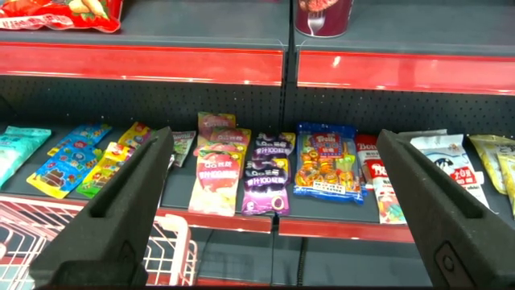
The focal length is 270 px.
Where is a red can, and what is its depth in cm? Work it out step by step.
Location: (323, 14)
Edge pixels: (296, 18), (348, 18)
Size in the image = 348 - 296 = 52 px
Actual size: about 6.6 cm
Depth = focal length * actual size / size in the image = 270 * 6.6 / 52 = 34.3 cm
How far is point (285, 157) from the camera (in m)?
0.709
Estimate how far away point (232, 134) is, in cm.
76.6
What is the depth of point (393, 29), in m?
0.357
